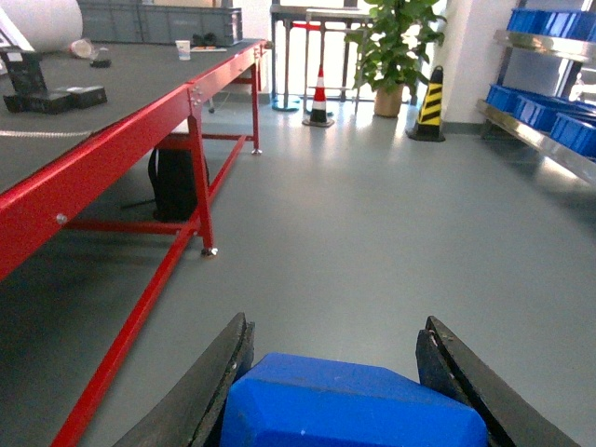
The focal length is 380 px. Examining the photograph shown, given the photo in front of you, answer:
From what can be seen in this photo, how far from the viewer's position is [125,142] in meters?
0.92

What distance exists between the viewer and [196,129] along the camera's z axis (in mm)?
1497

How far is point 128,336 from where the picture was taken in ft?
3.92

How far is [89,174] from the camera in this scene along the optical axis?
2.549 ft

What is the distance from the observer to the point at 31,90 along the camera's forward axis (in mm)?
1035

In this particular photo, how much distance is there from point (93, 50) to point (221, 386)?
2.22m

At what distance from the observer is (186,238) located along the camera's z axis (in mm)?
1711

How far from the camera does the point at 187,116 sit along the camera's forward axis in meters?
1.35

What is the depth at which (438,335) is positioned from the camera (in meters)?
0.09

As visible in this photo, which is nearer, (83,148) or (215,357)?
(215,357)

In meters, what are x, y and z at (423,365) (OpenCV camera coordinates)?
(0.030, 0.033, 0.095)

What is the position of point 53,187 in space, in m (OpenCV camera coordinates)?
(-0.451, -0.082, 0.670)

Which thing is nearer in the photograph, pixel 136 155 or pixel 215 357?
pixel 215 357

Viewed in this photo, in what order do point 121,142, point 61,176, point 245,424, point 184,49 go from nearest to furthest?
point 245,424
point 61,176
point 121,142
point 184,49

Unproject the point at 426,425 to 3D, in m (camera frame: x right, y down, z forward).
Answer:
(0.021, 0.033, 0.065)

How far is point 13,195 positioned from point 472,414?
2.395ft

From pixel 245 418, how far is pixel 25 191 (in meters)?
0.71

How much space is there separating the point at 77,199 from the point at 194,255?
3.699ft

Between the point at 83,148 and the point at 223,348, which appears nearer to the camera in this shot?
the point at 223,348

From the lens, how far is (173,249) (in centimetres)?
161.8

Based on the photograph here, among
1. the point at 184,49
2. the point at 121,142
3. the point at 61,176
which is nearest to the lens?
the point at 61,176

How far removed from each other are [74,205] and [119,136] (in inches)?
9.47

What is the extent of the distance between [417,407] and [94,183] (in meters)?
0.88
